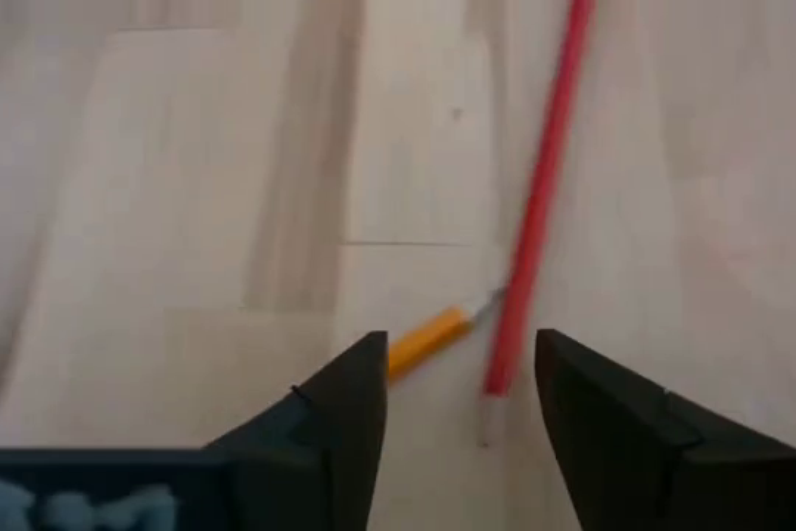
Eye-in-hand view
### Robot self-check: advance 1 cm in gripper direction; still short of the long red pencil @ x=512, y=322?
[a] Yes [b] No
a

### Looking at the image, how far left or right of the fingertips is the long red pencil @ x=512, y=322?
Right by 1.6 cm.

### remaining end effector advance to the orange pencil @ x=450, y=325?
2.0 cm.

